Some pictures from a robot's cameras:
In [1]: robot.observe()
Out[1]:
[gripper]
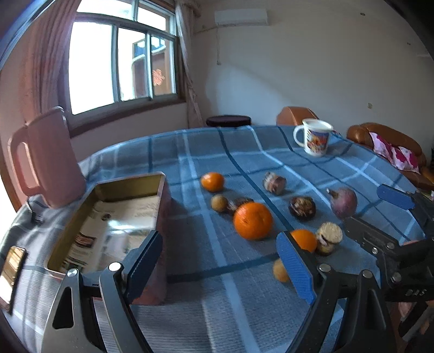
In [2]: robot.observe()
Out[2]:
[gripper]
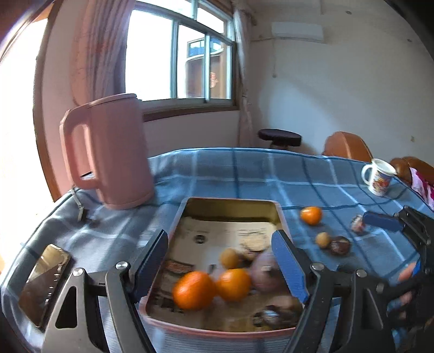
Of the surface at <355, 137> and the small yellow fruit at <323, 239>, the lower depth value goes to the small yellow fruit at <323, 239>.
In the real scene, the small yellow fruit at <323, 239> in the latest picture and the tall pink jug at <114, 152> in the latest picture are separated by 387 millimeters, point to point.
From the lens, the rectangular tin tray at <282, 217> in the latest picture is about 223 millimeters away.
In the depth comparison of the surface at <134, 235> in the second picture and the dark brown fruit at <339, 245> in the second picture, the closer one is the dark brown fruit at <339, 245> in the second picture.
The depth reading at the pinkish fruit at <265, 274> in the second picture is 149 millimeters.
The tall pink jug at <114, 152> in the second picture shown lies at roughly 261 millimeters from the camera.
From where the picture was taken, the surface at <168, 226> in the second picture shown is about 264 millimeters away.
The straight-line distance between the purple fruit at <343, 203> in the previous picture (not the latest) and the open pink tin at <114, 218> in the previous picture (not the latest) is 364 millimeters.
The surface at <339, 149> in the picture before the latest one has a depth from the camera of 422 millimeters.
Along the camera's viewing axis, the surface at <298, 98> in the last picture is 2036 millimeters out.
